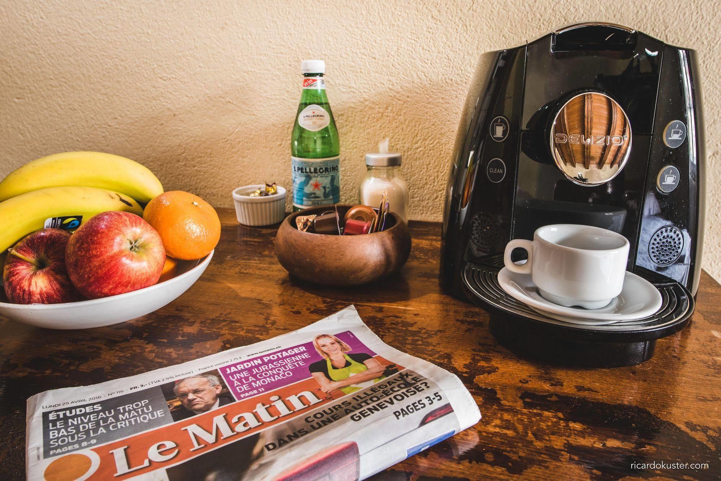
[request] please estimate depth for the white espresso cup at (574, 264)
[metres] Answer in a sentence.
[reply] Along the camera's viewing axis, the white espresso cup at (574, 264) is 0.404m out.
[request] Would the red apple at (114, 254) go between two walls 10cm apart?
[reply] Yes.
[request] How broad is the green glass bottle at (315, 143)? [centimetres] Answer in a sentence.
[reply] The width of the green glass bottle at (315, 143) is 6.5cm.
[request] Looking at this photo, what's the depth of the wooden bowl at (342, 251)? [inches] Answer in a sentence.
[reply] The wooden bowl at (342, 251) lies at roughly 20.5in from the camera.
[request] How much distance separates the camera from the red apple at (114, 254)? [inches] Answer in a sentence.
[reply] Looking through the camera, the red apple at (114, 254) is about 17.5in away.
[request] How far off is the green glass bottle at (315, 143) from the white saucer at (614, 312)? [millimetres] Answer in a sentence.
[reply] Measured point to point, the white saucer at (614, 312) and the green glass bottle at (315, 143) are 466mm apart.
